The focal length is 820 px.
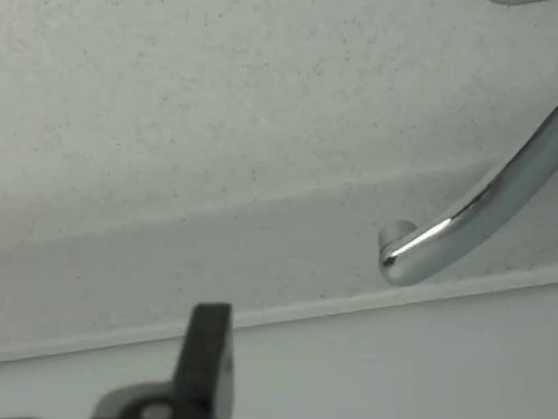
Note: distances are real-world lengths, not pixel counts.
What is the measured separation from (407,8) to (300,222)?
15.3 cm

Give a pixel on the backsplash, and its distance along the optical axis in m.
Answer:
(265, 269), 0.507 m

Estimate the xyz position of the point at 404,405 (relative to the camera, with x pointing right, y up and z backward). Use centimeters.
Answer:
(6.4, -10.0, -41.5)

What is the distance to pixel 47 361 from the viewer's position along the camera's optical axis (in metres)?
0.512

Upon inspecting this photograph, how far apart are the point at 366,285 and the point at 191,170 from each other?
14.6 cm

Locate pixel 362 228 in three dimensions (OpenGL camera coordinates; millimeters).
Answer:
(52, -12, -511)

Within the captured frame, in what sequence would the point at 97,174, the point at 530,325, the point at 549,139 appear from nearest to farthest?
the point at 549,139, the point at 530,325, the point at 97,174

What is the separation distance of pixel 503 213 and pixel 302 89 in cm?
16.6

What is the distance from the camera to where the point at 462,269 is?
45.7cm

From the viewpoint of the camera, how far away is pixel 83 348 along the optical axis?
509 millimetres

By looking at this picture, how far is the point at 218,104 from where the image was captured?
50.5 centimetres

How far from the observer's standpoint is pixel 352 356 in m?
0.447

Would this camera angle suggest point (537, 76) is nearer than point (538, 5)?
No

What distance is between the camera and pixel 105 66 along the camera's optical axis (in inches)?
19.35

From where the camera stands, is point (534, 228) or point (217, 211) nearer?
point (534, 228)

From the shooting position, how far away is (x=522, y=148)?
1.226 ft

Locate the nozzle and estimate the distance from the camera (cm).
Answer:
(555, 140), 37.2 cm

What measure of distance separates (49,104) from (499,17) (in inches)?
10.78

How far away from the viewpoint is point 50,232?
0.584 meters
